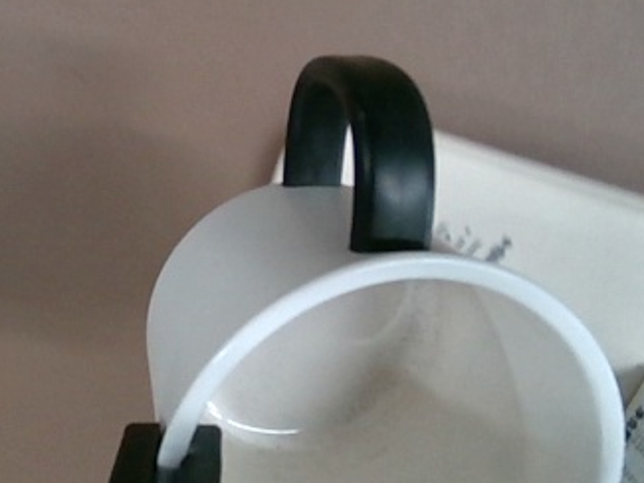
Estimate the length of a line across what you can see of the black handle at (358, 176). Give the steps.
Physical size: about 3.9 cm
Edges: (358, 56), (358, 252)
Size in pixels = 252 - 56 = 196 px
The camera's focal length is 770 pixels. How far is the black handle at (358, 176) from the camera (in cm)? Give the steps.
Distance = focal length * physical size / size in pixels = 770 * 3.9 / 196 = 15.3 cm
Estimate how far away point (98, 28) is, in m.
0.328
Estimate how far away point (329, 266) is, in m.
0.139
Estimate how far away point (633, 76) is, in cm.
33.7
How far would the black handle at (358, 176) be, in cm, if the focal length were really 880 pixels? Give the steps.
Distance = focal length * physical size / size in pixels = 880 * 3.9 / 196 = 17.5 cm
